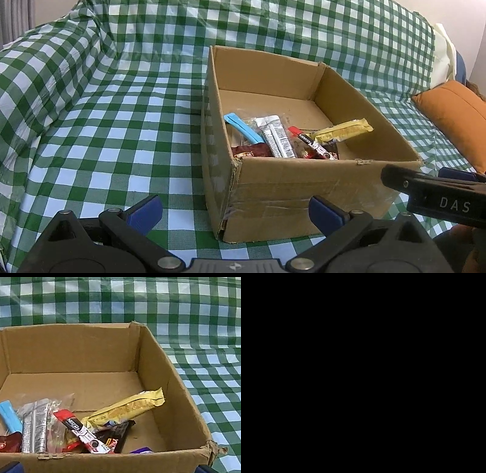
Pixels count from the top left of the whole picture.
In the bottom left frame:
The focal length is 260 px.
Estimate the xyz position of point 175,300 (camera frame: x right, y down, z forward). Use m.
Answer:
(0.149, -0.205, 0.679)

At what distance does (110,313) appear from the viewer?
673mm

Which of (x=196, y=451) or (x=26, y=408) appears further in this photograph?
(x=26, y=408)

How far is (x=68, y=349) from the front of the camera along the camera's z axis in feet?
1.626

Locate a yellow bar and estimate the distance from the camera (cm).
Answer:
(129, 407), 31.7 cm

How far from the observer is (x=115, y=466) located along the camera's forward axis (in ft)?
0.626

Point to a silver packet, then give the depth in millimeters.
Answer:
(35, 427), 319 millimeters

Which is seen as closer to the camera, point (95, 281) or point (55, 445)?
point (55, 445)

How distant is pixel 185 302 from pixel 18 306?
44.5 centimetres

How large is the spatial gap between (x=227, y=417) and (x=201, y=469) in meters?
0.373

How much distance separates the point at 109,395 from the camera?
0.449 meters

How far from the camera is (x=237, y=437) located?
40.5 centimetres

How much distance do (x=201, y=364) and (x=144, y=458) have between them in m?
0.495

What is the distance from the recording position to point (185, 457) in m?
0.195

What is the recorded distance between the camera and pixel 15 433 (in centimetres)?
31.8

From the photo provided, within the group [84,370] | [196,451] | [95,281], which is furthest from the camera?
[95,281]

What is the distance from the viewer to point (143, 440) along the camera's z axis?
1.155 ft

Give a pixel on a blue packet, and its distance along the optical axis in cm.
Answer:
(8, 415), 35.1 cm

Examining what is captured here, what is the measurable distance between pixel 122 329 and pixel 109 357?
6.2cm

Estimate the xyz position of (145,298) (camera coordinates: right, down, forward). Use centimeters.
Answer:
(6.7, -20.4, 67.1)
